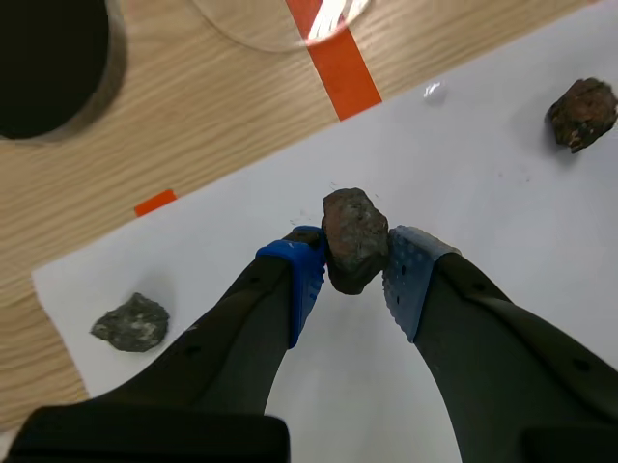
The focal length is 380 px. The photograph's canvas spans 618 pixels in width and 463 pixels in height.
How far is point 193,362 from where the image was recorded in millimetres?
73

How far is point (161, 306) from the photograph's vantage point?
0.569ft

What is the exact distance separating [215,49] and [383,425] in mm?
186

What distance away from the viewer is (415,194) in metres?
0.166

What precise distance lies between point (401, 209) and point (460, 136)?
0.133ft

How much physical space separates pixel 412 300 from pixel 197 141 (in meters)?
0.115

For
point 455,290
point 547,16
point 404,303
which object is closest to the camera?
point 455,290

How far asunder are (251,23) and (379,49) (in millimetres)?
58

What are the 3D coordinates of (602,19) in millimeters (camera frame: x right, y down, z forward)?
(121, -92, 158)

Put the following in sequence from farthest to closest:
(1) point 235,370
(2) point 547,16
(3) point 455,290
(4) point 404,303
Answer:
1. (2) point 547,16
2. (4) point 404,303
3. (3) point 455,290
4. (1) point 235,370

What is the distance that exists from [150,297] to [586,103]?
200 mm

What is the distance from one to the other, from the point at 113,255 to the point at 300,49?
0.126 m

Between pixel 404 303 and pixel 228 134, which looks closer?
pixel 404 303

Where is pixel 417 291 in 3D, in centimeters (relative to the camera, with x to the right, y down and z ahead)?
(3.4, 1.7, 12.2)

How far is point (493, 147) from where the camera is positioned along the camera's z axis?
0.534 feet

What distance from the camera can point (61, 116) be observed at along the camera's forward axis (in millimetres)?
168

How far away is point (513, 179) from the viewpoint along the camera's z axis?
0.535 feet

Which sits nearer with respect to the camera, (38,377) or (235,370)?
(235,370)

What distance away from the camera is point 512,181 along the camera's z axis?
0.535 feet

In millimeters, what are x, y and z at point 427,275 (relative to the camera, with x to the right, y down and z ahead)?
(35, 11, 115)

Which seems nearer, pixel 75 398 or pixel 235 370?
pixel 235 370

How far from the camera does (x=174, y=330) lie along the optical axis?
174 mm

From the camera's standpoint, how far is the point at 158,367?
0.072 m
